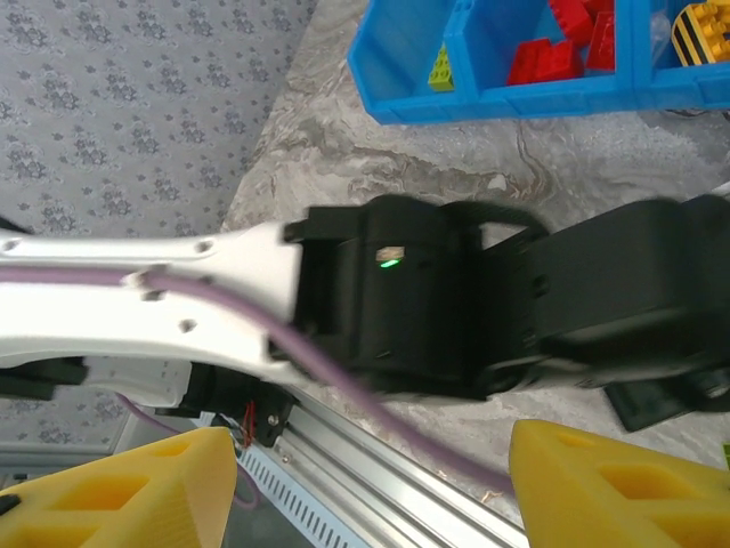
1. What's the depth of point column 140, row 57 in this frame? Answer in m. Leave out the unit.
0.722
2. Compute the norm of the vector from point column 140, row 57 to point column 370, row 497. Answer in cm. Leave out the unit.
74.2
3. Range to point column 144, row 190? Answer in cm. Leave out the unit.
76.6
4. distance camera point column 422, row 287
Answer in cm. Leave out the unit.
16.4
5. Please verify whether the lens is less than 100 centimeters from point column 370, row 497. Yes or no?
yes
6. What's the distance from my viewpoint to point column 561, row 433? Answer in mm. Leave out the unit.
82
